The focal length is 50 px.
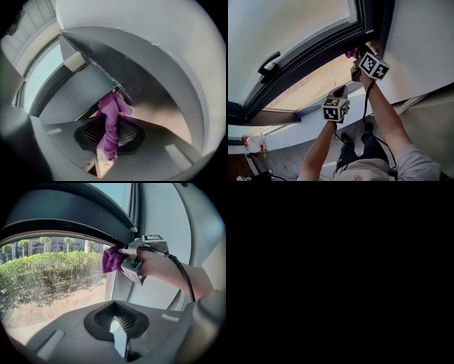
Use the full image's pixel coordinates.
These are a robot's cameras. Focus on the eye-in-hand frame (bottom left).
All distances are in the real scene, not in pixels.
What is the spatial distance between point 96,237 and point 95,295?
0.91m

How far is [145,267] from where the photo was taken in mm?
110

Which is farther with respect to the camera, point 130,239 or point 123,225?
point 130,239

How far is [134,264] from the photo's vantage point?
11.7 cm

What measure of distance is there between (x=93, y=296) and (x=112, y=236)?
922 mm

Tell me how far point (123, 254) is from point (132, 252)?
83mm

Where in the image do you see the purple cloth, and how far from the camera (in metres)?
(111, 260), 0.203 metres

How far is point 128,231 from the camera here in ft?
0.62

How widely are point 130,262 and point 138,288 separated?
243 millimetres

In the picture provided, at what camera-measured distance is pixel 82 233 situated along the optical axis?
0.402ft

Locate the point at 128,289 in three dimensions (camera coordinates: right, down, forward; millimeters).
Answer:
(95, 94, 315)

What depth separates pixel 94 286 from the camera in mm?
1149

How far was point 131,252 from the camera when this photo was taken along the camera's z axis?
121 millimetres

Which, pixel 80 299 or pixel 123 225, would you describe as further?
pixel 80 299

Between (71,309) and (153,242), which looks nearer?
(153,242)

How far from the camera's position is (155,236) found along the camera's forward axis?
96mm

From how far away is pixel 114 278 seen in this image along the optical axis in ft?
1.14

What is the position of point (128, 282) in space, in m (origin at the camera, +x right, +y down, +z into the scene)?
(0.089, 0.048, 0.306)
